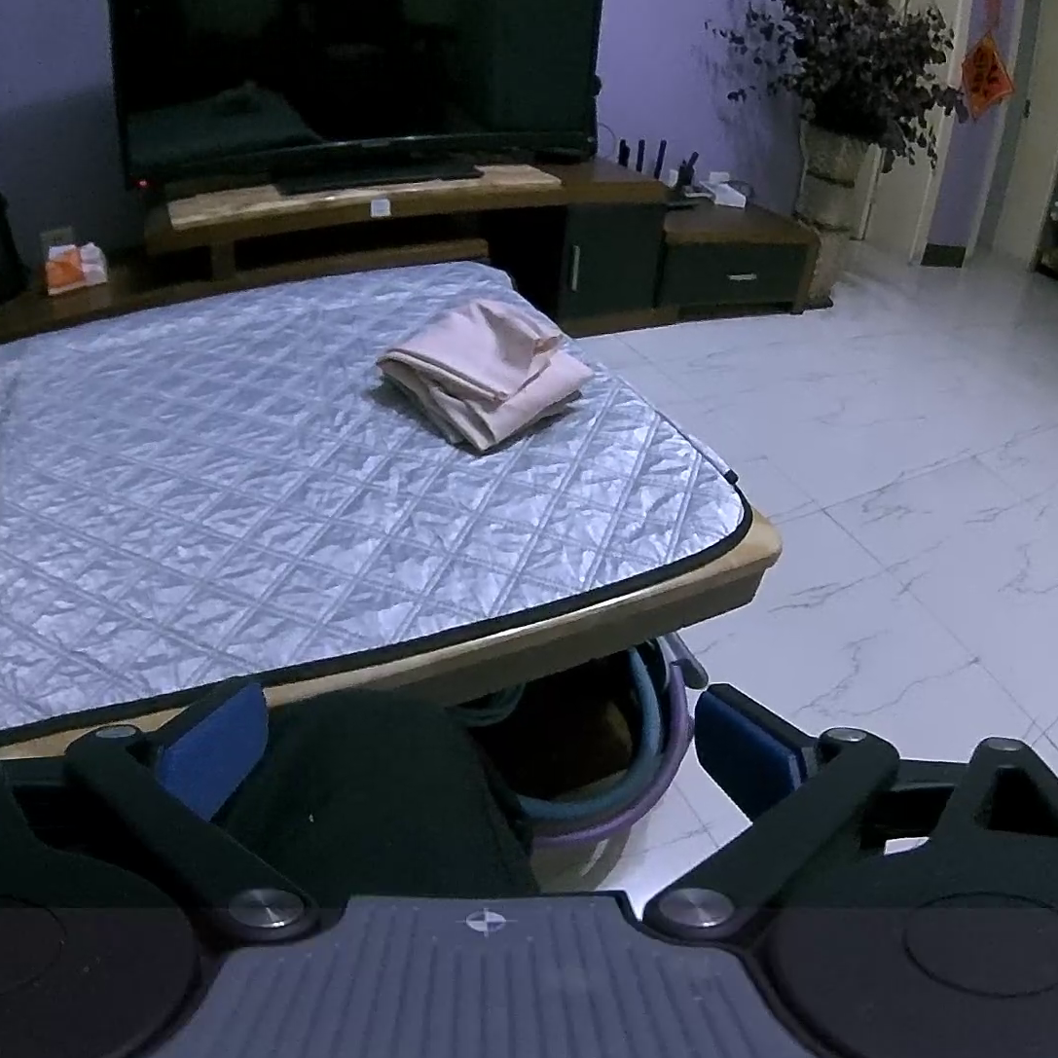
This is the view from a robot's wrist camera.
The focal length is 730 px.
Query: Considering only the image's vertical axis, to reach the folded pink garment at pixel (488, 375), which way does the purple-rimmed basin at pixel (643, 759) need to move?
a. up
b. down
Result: a
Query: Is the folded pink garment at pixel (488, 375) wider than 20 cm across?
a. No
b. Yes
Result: a
